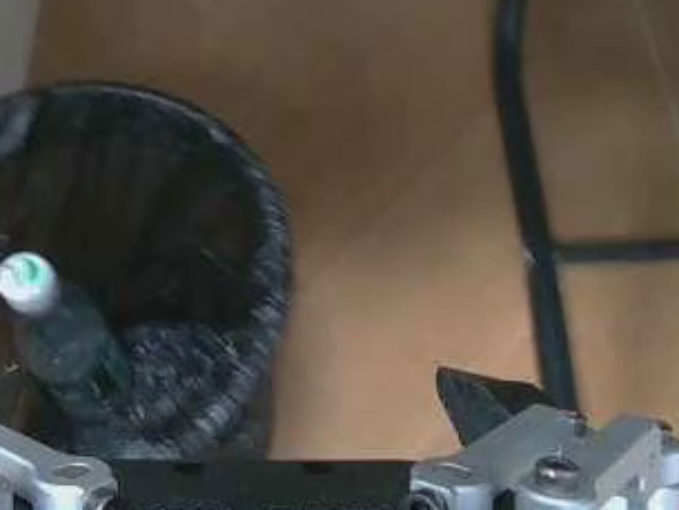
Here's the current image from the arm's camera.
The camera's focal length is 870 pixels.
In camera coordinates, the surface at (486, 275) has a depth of 79 cm.
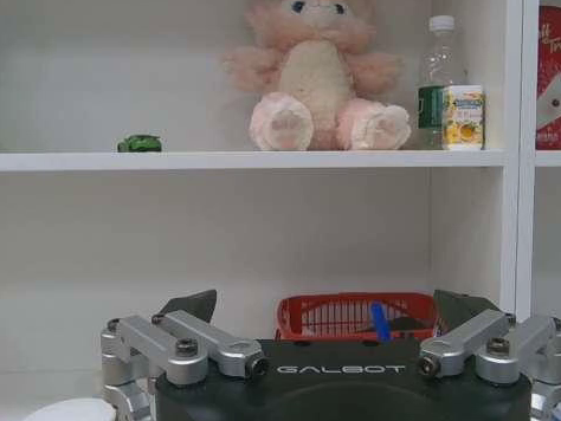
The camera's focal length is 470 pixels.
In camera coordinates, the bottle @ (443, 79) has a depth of 60 cm.
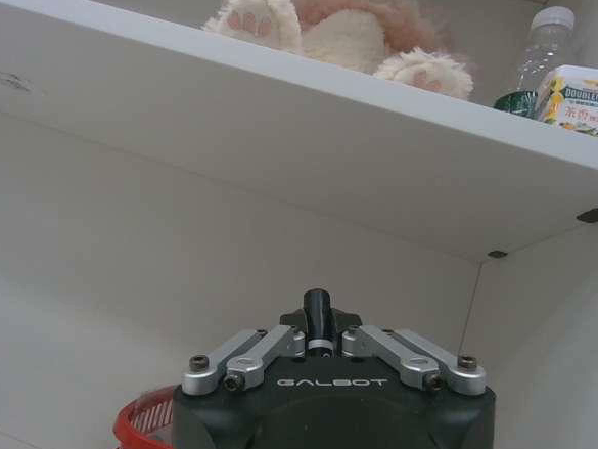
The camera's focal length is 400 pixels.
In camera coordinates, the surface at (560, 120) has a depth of 26 cm.
